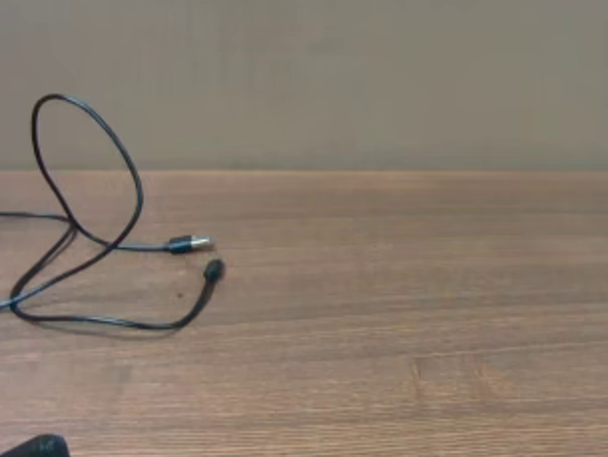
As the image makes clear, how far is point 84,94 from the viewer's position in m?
0.603

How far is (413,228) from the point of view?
524 mm

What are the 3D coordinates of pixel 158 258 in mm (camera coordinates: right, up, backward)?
(-103, -22, -488)

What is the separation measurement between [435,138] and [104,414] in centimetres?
40.3

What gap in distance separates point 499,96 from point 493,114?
0.018 meters

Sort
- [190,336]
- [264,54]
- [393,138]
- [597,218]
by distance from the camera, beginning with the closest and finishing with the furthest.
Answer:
[190,336]
[597,218]
[264,54]
[393,138]

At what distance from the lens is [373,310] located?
0.424 metres

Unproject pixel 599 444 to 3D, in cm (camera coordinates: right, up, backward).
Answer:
(15.3, -11.2, -31.6)

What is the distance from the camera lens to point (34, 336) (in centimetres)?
41.0

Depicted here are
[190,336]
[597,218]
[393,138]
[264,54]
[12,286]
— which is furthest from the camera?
[393,138]

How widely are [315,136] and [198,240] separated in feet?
0.586

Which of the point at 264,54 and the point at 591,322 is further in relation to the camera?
the point at 264,54

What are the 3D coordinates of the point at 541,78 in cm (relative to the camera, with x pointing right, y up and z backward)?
(22.5, 14.2, -59.3)

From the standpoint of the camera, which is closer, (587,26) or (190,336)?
(190,336)

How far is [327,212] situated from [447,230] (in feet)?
0.334

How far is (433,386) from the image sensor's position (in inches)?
14.18

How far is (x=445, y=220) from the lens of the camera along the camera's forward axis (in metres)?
0.534

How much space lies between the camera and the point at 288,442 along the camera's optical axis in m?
0.327

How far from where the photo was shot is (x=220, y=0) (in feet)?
1.848

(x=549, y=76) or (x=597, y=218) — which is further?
(x=549, y=76)

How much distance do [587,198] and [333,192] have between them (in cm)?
23.5

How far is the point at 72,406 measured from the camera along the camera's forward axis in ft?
1.166

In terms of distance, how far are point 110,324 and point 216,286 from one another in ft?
0.237
